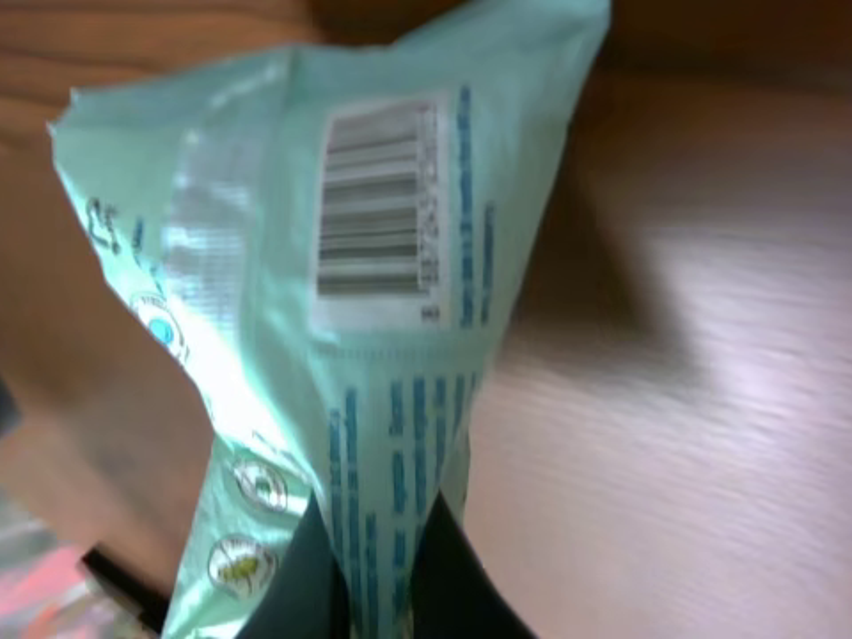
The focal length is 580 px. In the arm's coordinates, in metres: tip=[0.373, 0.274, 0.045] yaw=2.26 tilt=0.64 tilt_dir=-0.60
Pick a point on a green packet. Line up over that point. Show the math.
Green packet: at (276, 249)
Going straight down, the gripper lands at: (505, 359)
Gap right in the image ≈ -0.011 m
Gap up in the image ≈ 0.049 m
Image right, in the arm's axes = (cos(yaw), sin(yaw)) = (cos(2.26), sin(2.26)) = (-0.636, 0.772)
Image up, in the arm's axes = (-sin(yaw), cos(yaw)) = (-0.772, -0.636)
Move = gap right × image right + gap up × image up = -0.011 × (-0.636, 0.772) + 0.049 × (-0.772, -0.636) = (-0.031, -0.040) m
New position = tip + move = (0.373, 0.274) + (-0.031, -0.040) = (0.342, 0.234) m
Length of the move = √((-0.031)² + (-0.040)²) = 0.051 m
Already lined up (within 0.02 m)? 0.051 ≥ 0.02, so no
